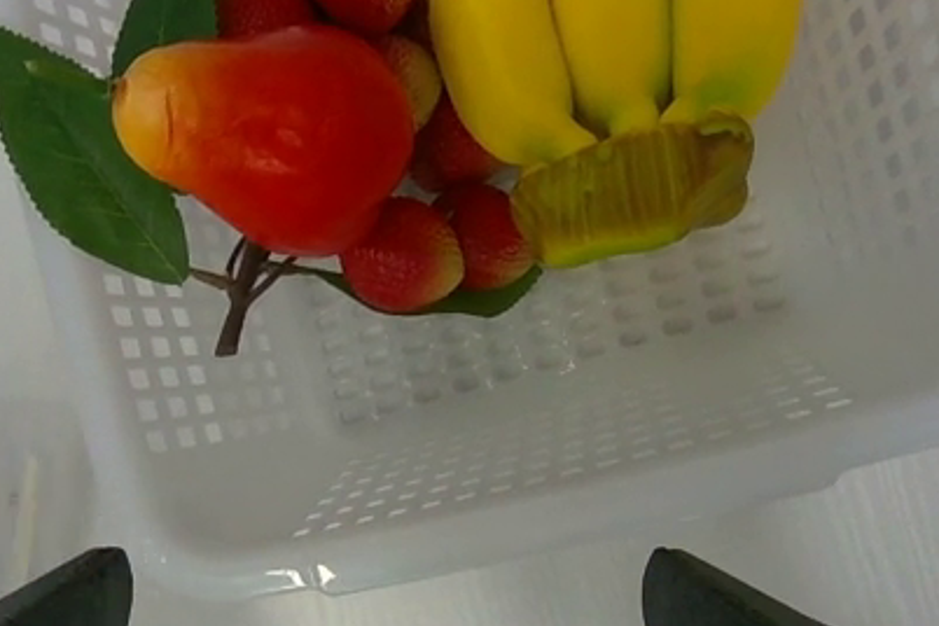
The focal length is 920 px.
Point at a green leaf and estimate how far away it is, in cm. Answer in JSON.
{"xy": [115, 213], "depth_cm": 27.8}
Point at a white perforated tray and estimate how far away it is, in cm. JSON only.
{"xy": [888, 295], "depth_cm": 26.5}
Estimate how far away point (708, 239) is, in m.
0.321
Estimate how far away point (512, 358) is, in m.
0.344
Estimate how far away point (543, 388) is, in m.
0.339
